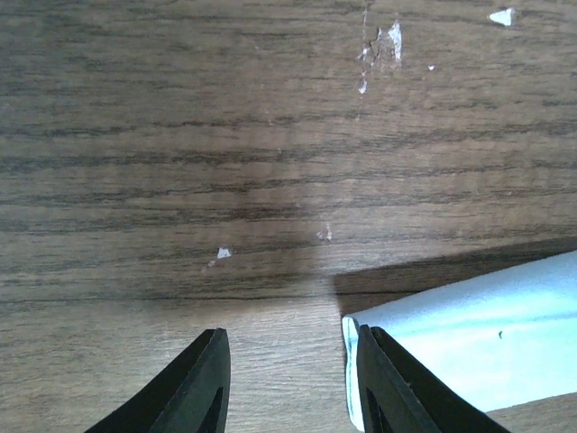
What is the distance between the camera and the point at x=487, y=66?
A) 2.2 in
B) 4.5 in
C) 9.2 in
B) 4.5 in
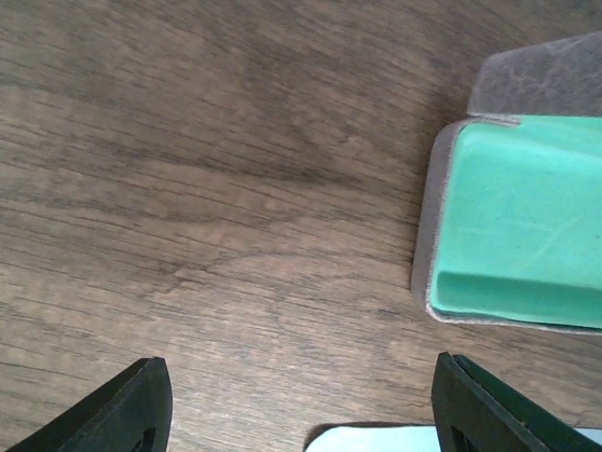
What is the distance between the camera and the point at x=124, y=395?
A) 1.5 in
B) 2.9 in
B) 2.9 in
